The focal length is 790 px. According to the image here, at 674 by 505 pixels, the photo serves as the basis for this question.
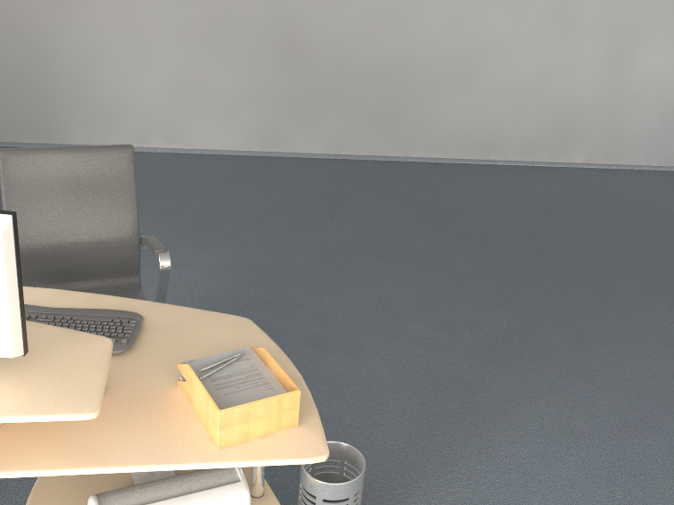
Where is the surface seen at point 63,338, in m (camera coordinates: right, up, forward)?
(-0.72, -0.23, 2.14)

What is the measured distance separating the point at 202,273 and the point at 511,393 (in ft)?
6.06

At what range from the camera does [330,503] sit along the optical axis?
2.50 m

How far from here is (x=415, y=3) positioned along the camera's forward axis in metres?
6.07

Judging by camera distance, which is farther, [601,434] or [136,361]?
[601,434]

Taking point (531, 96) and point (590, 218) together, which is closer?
point (590, 218)

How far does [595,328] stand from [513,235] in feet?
4.05

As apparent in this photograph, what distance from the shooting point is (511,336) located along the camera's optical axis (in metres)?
4.10

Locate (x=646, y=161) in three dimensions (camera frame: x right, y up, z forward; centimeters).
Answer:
(278, 82, 696)

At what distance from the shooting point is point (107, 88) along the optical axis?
6.03m

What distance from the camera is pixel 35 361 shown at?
203 cm

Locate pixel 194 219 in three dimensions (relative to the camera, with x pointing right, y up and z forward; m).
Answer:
(-0.92, 0.22, 5.15)

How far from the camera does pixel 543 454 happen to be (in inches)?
128

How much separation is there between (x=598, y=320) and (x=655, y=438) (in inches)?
40.4

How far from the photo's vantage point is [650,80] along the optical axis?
6633 millimetres

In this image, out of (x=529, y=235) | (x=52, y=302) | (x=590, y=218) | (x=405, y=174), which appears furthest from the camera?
(x=405, y=174)

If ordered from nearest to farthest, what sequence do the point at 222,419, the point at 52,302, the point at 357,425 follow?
the point at 222,419
the point at 52,302
the point at 357,425

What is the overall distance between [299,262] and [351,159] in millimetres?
2042

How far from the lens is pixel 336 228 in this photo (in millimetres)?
5189

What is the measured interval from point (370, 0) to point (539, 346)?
3.22m

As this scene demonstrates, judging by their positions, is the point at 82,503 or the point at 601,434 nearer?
the point at 82,503

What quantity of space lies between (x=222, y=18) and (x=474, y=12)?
196 cm

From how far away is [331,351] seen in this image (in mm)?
3835
